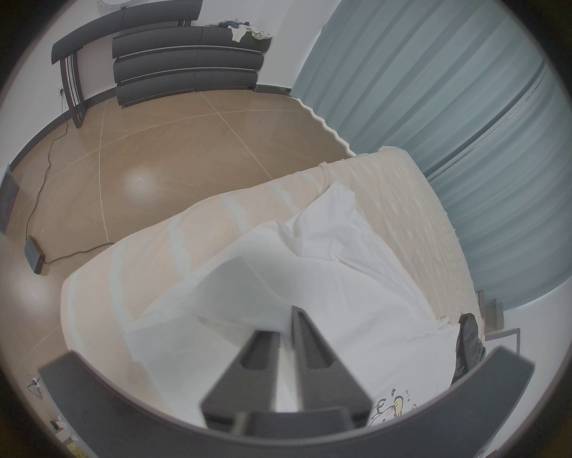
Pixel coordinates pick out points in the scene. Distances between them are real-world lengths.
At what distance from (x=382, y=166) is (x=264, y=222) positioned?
0.502 m

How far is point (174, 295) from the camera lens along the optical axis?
112 mm

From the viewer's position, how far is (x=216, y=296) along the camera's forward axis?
127 mm

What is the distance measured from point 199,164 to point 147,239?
684 millimetres

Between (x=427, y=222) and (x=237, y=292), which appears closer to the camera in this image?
(x=237, y=292)

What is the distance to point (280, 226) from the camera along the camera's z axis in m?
0.182

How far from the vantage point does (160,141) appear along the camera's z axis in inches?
24.64

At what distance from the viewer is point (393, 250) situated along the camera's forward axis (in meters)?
0.286

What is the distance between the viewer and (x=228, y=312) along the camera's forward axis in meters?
0.125

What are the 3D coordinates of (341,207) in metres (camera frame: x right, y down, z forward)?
(0.092, -0.035, 0.246)

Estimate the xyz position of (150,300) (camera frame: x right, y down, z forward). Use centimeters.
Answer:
(-12.4, 6.6, 10.4)

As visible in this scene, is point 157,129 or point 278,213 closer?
point 278,213

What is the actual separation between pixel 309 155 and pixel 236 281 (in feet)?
3.584

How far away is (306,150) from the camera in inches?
41.49

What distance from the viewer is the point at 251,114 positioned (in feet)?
3.305

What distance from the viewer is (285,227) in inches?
7.29

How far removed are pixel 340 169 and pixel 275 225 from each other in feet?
0.818

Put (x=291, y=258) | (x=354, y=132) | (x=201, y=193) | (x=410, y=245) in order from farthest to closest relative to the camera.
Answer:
1. (x=354, y=132)
2. (x=201, y=193)
3. (x=410, y=245)
4. (x=291, y=258)

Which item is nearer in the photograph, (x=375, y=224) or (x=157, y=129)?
(x=375, y=224)

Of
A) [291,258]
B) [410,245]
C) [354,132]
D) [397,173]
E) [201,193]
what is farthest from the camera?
[354,132]

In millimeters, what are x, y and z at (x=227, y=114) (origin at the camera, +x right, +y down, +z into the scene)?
(-415, -817, 909)

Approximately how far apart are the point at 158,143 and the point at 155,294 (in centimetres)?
91.8

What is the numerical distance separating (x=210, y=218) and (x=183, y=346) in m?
0.135
